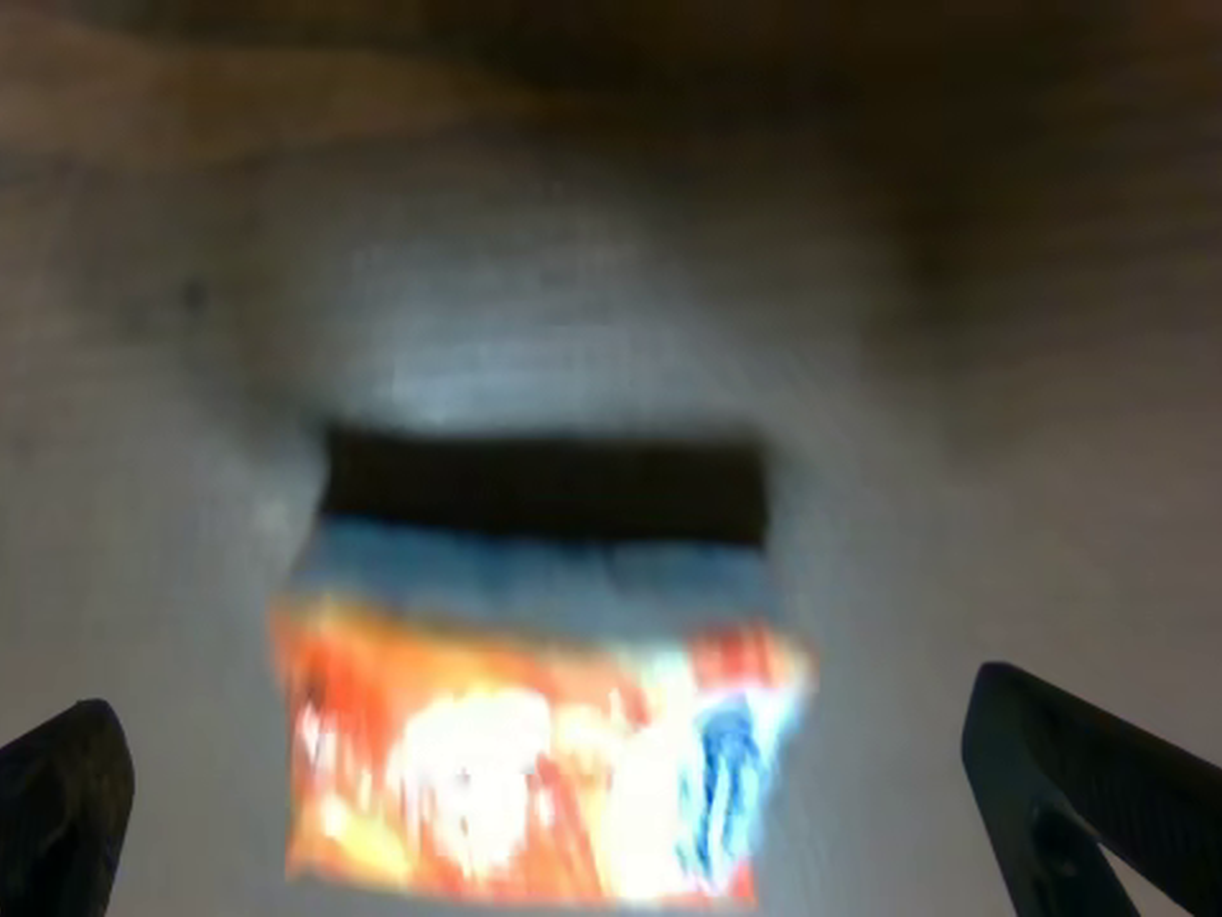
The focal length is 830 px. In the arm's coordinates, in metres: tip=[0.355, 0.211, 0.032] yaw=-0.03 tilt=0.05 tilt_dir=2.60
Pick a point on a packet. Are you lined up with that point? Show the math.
Packet: at (535, 750)
Where the gripper would land: (531, 680)
Offset right in the image ≈ 0.000 m
Offset up in the image ≈ -0.009 m
Image right, in the arm's axes = (cos(yaw), sin(yaw)) = (cos(-0.03), sin(-0.03)) = (1.000, -0.030)
Image up, in the arm's axes = (-sin(yaw), cos(yaw)) = (0.030, 1.000)
Move = offset right * image right + offset up * image up = 0.000 * (1.000, -0.030) + (-0.009) * (0.030, 1.000) = (0.000, -0.009) m
Goal = tip + move = (0.355, 0.211) + (0.000, -0.009) = (0.355, 0.202) m
Length of the move = sqrt(0.000^2 + (-0.009)^2) = 0.009 m
Lined up (within 0.02 m)? 0.009 < 0.02, so yes
